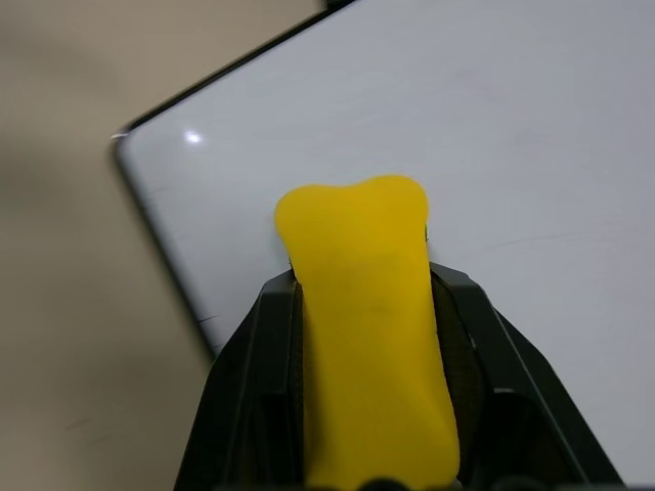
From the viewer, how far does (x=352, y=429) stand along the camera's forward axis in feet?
0.243

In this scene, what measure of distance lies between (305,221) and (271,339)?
33 millimetres

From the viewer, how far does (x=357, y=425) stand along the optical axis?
2.92 inches

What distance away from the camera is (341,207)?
9.4 cm

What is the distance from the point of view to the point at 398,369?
3.03 inches

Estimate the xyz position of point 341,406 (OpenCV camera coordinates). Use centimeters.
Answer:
(0.4, 3.1, 7.6)

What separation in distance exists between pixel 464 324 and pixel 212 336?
2.22 inches

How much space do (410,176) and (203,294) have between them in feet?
0.208

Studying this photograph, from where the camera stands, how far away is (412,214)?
0.093 meters

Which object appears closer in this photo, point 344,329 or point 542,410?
point 542,410

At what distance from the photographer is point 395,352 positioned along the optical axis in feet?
0.257

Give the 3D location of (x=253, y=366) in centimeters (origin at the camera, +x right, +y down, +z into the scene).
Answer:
(-1.1, 2.0, 6.5)

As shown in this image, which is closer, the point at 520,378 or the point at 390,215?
the point at 520,378

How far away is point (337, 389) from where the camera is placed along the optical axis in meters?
0.078

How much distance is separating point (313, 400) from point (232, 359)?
21 mm

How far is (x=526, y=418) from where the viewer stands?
0.061m

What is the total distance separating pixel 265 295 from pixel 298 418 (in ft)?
0.087

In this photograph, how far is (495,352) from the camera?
2.58 inches

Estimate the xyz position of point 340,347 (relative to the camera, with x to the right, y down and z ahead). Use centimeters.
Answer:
(0.4, 2.0, 8.1)

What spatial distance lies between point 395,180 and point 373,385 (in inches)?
1.93
